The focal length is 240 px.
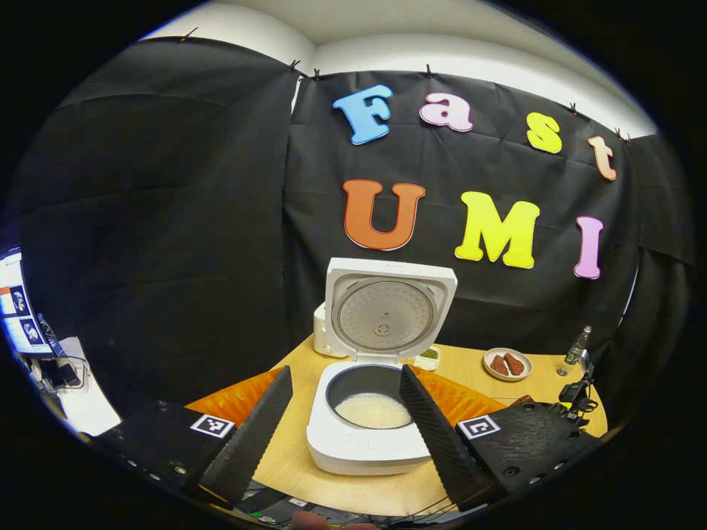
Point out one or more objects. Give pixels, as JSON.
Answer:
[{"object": "worktop", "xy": [298, 456]}, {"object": "rice cooker", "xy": [371, 434]}]

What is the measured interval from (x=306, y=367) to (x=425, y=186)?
79.5cm

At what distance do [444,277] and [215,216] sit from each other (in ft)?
2.283

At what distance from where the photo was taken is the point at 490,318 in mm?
803

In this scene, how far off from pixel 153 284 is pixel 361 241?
754 millimetres

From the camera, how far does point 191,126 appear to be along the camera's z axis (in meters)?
0.470

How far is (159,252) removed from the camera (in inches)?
20.20

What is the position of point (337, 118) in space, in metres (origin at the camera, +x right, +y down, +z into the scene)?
(-0.069, -0.708, 0.815)

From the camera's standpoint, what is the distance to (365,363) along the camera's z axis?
1.481 feet

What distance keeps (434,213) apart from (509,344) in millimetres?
698

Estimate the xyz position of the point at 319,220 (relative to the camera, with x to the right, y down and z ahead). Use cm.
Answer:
(-13.2, -20.0, 90.7)

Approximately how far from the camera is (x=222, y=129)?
22.44 inches

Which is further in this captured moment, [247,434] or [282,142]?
[282,142]

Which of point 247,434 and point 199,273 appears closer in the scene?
point 247,434

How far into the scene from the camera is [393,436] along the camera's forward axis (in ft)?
0.801

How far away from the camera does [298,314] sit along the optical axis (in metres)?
1.009

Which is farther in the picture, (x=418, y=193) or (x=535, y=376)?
(x=418, y=193)

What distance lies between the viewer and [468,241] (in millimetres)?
791
